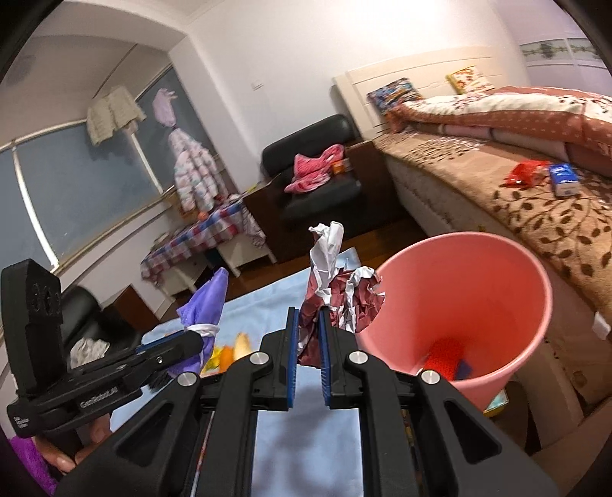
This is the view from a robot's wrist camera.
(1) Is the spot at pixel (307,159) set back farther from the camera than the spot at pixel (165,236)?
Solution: Nope.
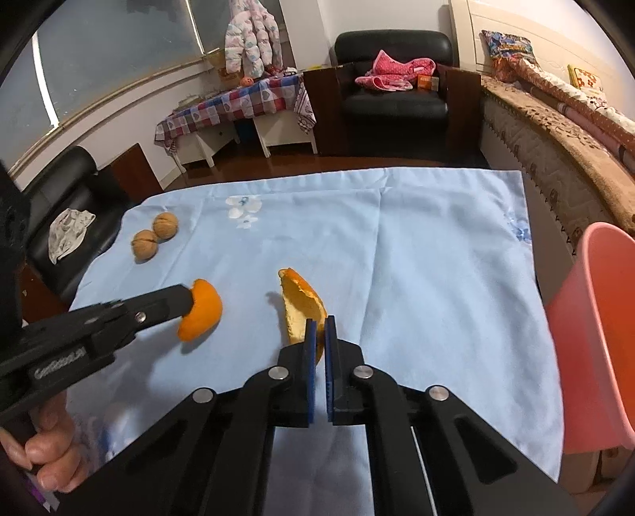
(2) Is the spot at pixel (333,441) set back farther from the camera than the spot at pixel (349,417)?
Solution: Yep.
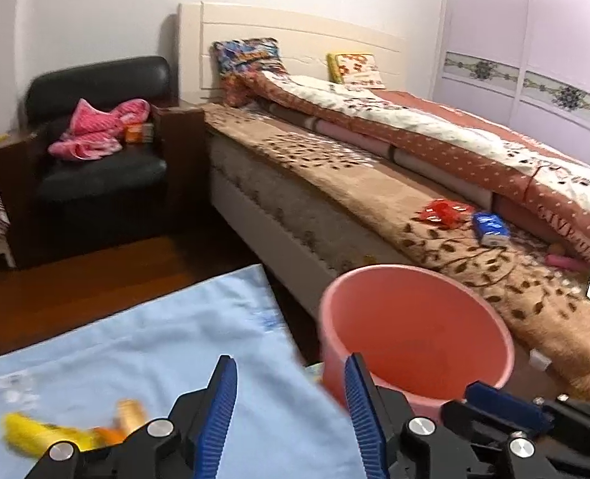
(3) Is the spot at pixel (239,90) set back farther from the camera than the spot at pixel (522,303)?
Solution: Yep.
